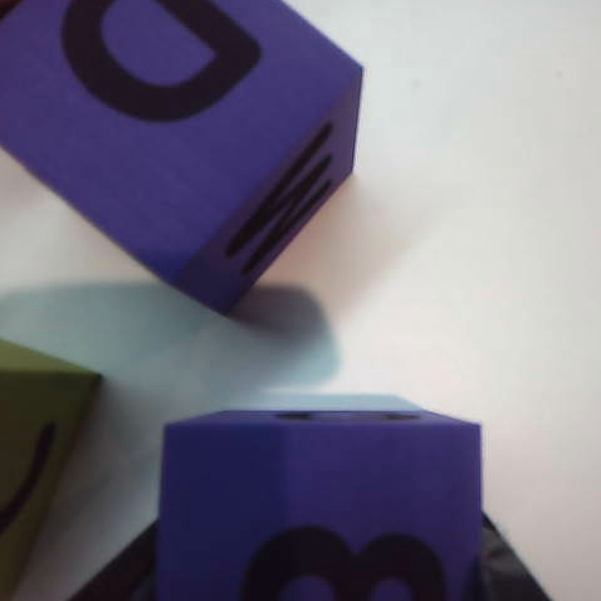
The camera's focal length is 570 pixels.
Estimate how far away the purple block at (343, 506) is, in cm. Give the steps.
Real span ≈ 4.6 cm
Endpoints: (161, 506), (480, 506)
Span in the image = 480 - 161 = 319 px
Depth = focal length × real span / span in the image = 570 × 4.6 / 319 = 8.2 cm
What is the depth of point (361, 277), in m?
0.14
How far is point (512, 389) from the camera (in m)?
0.14
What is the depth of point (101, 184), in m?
0.09
